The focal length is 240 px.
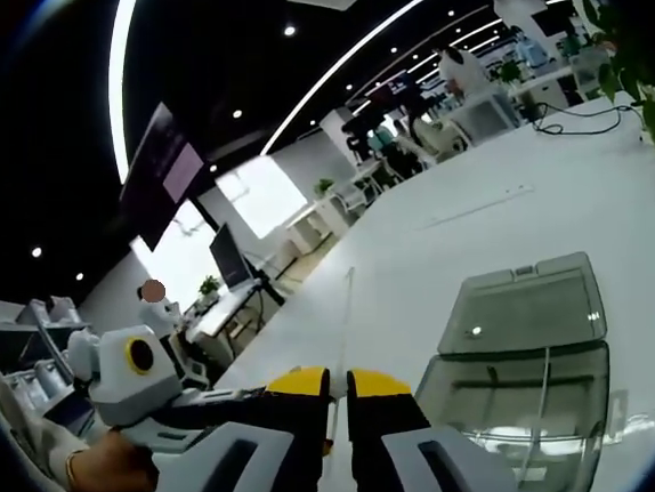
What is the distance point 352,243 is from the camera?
838mm

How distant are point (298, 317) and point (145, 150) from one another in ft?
2.932

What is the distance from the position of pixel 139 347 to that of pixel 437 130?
2.217m

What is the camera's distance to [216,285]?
2959 mm

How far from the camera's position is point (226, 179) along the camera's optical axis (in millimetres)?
4971

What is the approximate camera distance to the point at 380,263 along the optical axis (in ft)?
1.803

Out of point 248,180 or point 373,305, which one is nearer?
point 373,305

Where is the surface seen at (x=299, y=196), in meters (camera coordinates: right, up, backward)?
(-0.665, 1.165, -5.619)

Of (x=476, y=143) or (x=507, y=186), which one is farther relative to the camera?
(x=476, y=143)

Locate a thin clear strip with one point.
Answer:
(542, 410)

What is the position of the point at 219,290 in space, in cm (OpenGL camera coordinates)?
(-143.2, -57.0, -293.2)

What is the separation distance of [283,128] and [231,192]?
1.863 m

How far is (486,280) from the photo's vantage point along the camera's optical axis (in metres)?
0.233

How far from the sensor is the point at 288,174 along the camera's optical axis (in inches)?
215.86

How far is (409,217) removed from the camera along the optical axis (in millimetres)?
674

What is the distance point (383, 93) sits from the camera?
2288 mm

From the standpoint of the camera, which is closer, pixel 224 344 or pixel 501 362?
pixel 501 362

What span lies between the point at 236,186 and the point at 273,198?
887 millimetres
